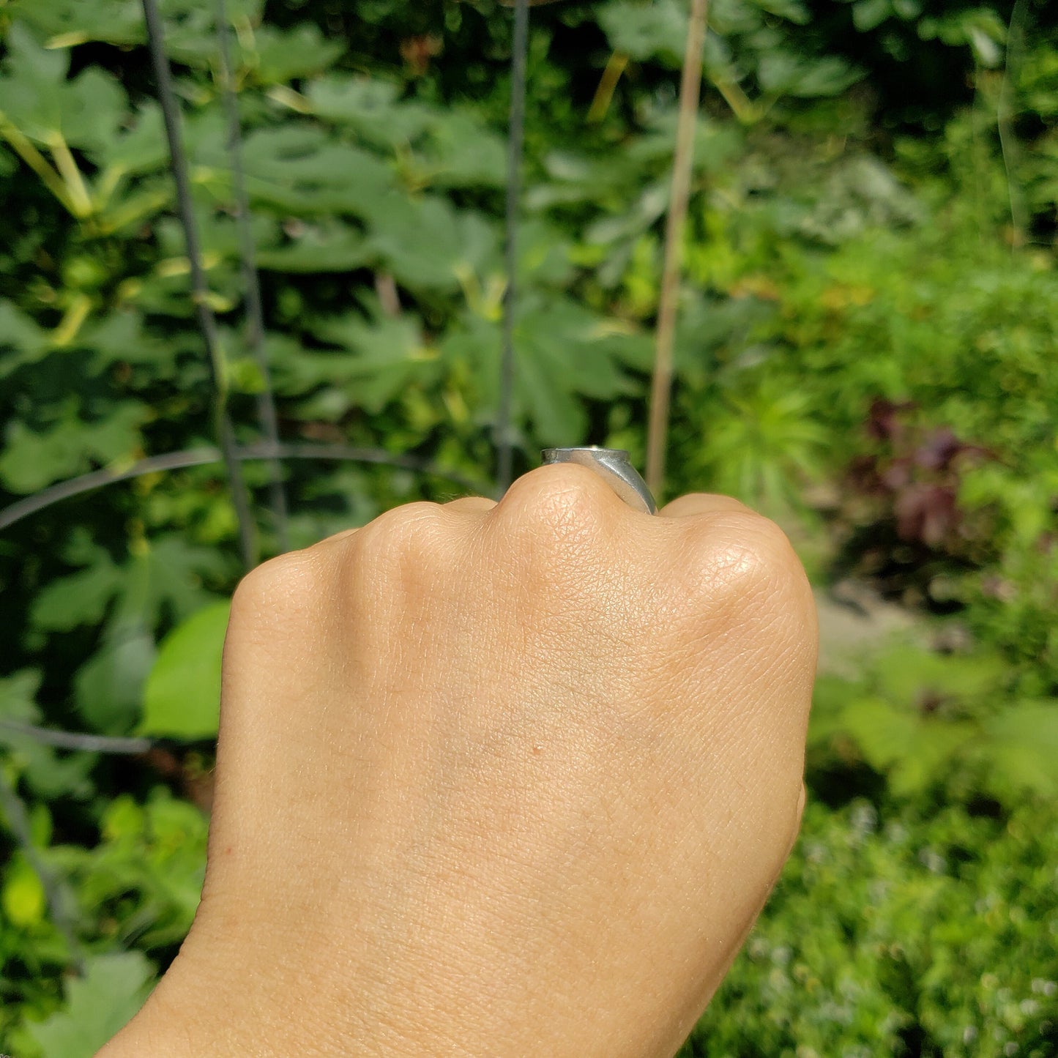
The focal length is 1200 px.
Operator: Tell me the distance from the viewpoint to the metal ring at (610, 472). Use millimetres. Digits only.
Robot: 164
